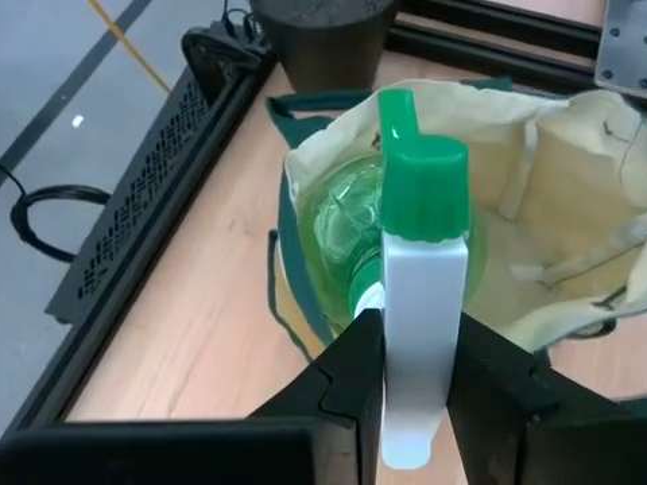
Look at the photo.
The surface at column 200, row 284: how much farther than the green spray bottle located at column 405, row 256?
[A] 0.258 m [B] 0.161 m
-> A
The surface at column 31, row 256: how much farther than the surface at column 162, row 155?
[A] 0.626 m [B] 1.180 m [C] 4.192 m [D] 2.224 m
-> A
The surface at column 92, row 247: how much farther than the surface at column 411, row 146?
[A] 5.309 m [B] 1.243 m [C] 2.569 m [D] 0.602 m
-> D
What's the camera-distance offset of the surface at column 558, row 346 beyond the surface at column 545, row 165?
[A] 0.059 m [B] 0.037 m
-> A
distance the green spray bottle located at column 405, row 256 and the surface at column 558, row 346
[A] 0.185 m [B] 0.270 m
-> B
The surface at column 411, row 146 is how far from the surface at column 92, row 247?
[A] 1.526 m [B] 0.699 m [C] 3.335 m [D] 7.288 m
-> B
